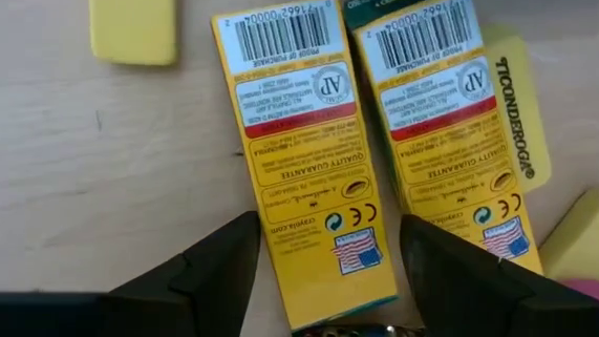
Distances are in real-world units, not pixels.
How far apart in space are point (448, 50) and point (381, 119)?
0.03 m

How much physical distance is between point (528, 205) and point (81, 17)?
16.3cm

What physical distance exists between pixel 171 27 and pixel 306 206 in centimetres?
6.1

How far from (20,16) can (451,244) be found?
127 millimetres

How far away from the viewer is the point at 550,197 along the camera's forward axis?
0.431ft

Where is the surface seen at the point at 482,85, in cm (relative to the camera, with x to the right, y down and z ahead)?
(5.3, -2.4, 9.8)

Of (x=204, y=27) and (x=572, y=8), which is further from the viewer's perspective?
(x=572, y=8)

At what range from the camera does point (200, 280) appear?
0.207 ft

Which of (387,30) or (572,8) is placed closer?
(387,30)

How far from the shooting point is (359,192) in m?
0.10

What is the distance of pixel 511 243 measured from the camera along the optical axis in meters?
0.10

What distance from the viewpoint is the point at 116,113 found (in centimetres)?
9.7

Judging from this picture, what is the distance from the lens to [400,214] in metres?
0.12

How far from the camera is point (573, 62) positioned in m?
0.13

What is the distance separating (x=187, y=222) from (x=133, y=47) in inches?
2.04

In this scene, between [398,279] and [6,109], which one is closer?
[6,109]

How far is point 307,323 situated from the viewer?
0.10 meters

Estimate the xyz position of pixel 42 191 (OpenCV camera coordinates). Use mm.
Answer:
(-74, 7, 96)

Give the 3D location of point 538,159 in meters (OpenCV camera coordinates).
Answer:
(0.081, -0.003, 0.114)

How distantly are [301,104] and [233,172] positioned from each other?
0.03 metres

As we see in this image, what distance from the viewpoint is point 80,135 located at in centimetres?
9.6
